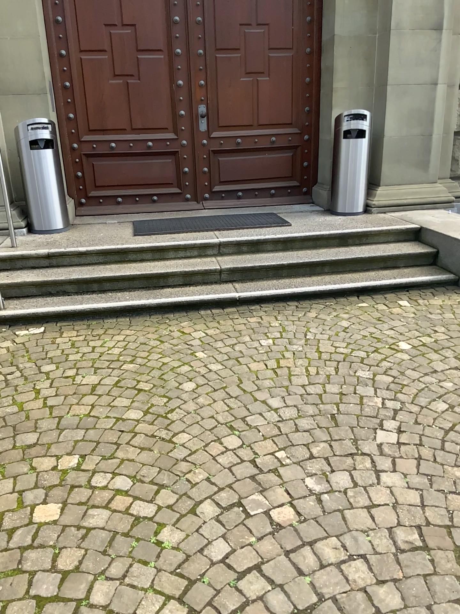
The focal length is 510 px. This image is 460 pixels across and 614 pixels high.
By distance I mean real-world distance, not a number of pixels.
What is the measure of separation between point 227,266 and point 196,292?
433mm

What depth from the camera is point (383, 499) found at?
78.1 inches

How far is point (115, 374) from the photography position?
118 inches

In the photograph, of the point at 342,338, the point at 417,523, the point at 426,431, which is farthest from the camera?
the point at 342,338

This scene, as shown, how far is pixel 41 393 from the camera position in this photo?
9.22 feet

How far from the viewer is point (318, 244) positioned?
15.3 ft

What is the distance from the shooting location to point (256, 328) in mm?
3590

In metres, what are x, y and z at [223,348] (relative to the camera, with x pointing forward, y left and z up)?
(3.31, 0.04, -0.31)

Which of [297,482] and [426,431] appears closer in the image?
[297,482]

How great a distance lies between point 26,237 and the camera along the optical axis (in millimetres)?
4570

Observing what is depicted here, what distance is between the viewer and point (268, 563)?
1.73m

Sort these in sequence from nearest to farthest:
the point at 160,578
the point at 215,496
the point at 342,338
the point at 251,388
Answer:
the point at 160,578
the point at 215,496
the point at 251,388
the point at 342,338

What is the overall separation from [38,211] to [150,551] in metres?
3.80

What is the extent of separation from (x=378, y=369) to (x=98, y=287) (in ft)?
7.47

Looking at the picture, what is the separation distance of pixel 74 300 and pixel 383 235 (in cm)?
275

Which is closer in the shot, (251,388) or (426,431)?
(426,431)

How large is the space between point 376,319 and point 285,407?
1.36 meters

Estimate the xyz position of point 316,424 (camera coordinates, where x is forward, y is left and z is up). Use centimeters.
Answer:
(247, -42, -60)

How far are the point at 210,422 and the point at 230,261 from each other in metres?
2.09

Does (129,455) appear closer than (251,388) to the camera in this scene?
Yes

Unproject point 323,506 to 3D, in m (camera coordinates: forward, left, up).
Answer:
(1.97, -0.36, -0.79)

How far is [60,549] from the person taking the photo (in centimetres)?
179

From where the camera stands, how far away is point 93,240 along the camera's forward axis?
4.52 meters
